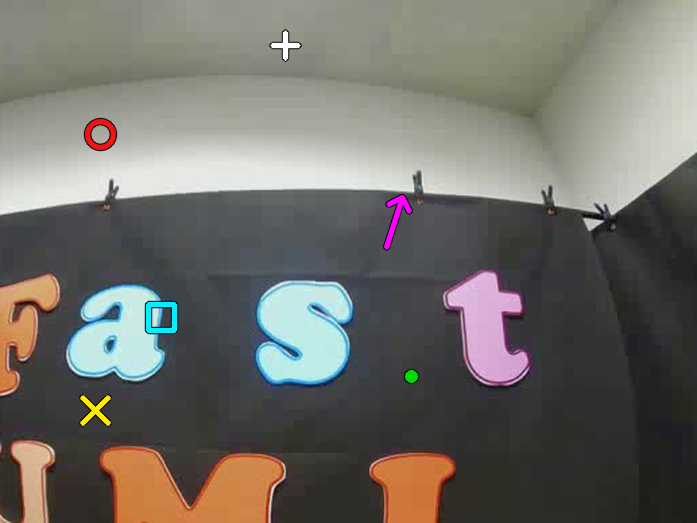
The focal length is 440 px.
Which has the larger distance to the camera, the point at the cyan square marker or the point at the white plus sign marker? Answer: The point at the white plus sign marker sits farther back.
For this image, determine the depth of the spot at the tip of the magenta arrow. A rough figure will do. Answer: Somewhere near 1042 millimeters.
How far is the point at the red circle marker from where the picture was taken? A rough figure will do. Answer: It's about 1733 millimeters away.
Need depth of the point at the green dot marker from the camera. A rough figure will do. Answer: 768 millimeters.
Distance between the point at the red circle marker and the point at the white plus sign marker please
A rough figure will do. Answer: About 999 millimeters, straight-line.
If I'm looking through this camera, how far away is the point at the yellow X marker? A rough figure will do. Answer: Its depth is about 685 millimeters.
